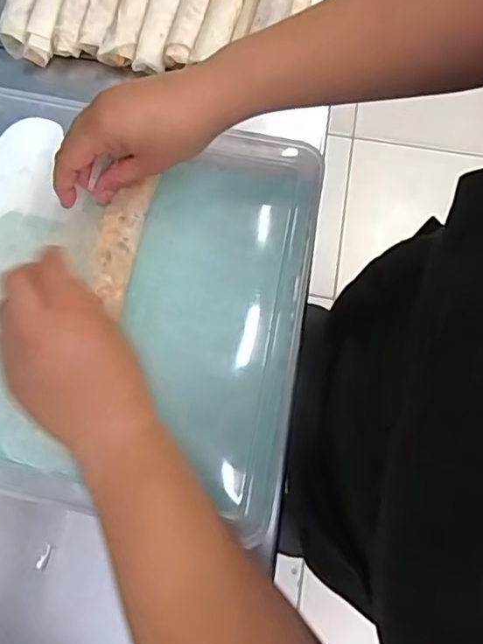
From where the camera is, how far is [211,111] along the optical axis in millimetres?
354

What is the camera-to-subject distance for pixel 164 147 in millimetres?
369

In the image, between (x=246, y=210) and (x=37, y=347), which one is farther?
(x=246, y=210)

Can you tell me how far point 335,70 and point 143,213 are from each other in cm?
17.1

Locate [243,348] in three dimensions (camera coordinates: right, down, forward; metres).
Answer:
(0.000, 0.018, 0.432)

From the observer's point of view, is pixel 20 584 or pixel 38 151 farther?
pixel 38 151

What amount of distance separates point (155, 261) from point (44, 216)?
3.74 inches

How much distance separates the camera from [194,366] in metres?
0.427

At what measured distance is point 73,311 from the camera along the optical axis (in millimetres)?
328

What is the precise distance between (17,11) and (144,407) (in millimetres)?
351

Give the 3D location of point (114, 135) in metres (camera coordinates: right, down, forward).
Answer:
(-0.083, -0.122, 0.355)

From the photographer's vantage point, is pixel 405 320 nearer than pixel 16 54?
Yes

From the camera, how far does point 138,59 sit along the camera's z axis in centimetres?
43.9

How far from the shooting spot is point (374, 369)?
322mm

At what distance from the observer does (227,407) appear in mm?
425

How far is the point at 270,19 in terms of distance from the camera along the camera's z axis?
0.431m

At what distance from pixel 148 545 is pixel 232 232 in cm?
23.5

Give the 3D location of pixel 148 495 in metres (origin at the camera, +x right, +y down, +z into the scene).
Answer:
(-0.050, 0.089, 0.314)

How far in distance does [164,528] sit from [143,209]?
0.719 feet

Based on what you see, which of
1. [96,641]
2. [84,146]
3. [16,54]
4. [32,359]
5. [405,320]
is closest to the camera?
[405,320]

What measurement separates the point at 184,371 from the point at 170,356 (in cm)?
1.5

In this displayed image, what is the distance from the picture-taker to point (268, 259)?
0.442m

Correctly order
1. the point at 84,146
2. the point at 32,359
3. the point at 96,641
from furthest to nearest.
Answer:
1. the point at 96,641
2. the point at 84,146
3. the point at 32,359
